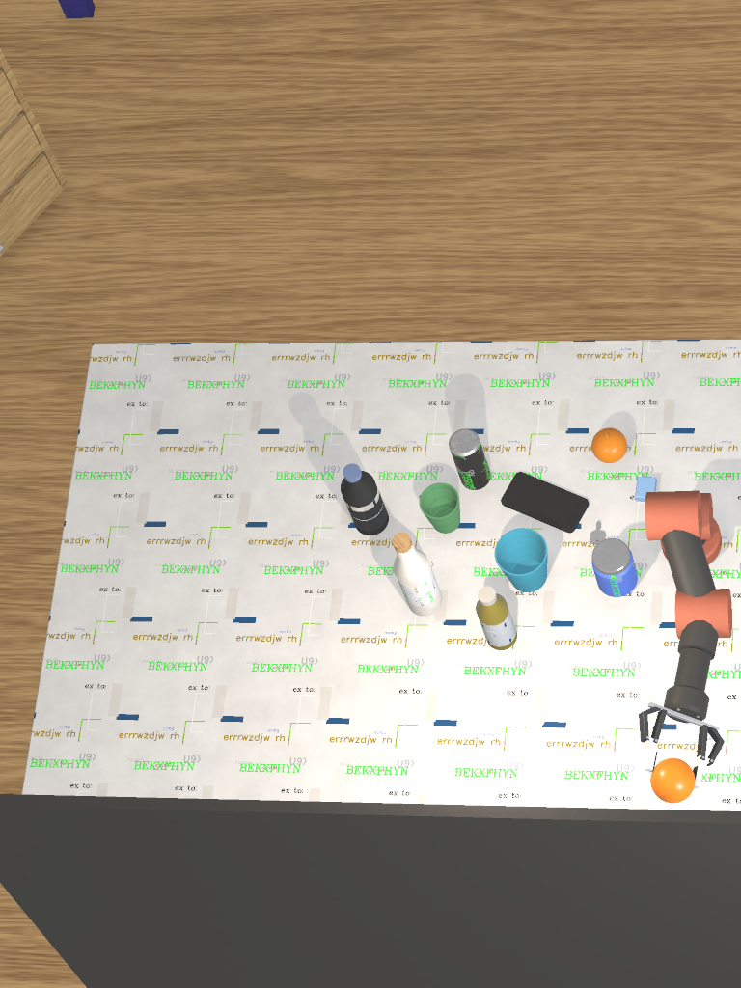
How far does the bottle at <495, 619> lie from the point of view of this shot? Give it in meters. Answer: Estimated at 5.24 m.
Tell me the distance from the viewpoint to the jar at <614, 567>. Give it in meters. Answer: Close to 5.27 m.
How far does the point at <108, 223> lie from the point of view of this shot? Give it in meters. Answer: Somewhere near 6.73 m.
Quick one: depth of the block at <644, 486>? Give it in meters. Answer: Estimated at 5.42 m.
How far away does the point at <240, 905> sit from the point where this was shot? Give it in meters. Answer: That's 5.30 m.
